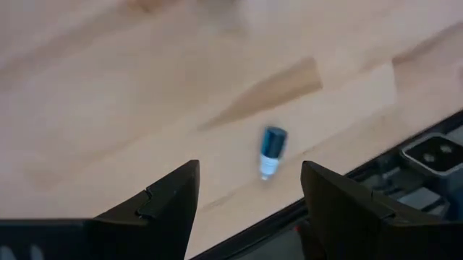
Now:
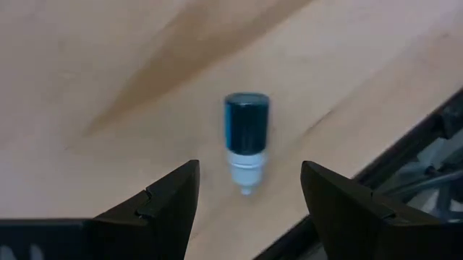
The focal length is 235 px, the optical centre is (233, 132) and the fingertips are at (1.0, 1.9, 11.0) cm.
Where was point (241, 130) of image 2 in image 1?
[271, 146]
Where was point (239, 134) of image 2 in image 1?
[270, 148]
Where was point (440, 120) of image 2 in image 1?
[376, 163]
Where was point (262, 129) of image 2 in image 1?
[280, 147]
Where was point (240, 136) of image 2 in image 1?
[270, 149]
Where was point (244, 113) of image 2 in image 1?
[275, 138]
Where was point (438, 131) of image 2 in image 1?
[374, 169]
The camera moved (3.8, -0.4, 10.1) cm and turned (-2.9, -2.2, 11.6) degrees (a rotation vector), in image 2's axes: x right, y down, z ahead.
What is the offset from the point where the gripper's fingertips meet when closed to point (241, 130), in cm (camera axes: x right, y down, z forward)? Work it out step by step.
Match in image 1: (271, 146)
Lens distortion: small
Corrected for the turn = (271, 146) rotated by (2.9, 2.2, -11.6) degrees = (281, 125)
Shift in x = 281 - 241 = 40 px
Pixels from centre = 281 - 233 = 48 px
Depth = (focal length · move right - pixels from centre · move ahead) / shift = (235 · 3.8 - 48 · 10.1) / 40 = (893 - 484.8) / 40 = 408.2 / 40 = 10.2 cm
Right of the camera = (x - centre x) · depth / focal length = (241 - 233) · 10.2 / 235 = 0.3 cm
Down from the camera = (y - centre y) · depth / focal length = (130 - 132) · 10.2 / 235 = -0.1 cm
From the fingertips = (right, down, depth) - fingertips = (0.3, -0.1, 10.2) - (1.0, 1.9, 11.0) = (-0.7, -2.0, -0.8) cm
Between the fingers? no
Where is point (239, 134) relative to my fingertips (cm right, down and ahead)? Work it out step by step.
Match in image 1: (270, 148)
Lens distortion: small
Corrected for the turn = (270, 148) rotated by (2.9, 2.2, -11.6) degrees = (280, 128)
Shift in x = 280 - 239 = 41 px
Pixels from centre = 280 - 233 = 47 px
Depth = (focal length · move right - pixels from centre · move ahead) / shift = (235 · 3.8 - 47 · 10.1) / 41 = (893 - 474.7) / 41 = 418.3 / 41 = 10.2 cm
Right of the camera = (x - centre x) · depth / focal length = (239 - 233) · 10.2 / 235 = 0.3 cm
Down from the camera = (y - centre y) · depth / focal length = (134 - 132) · 10.2 / 235 = 0.1 cm
From the fingertips = (right, down, depth) - fingertips = (0.3, 0.1, 10.2) - (1.0, 1.9, 11.0) = (-0.7, -1.8, -0.8) cm
Between the fingers? no
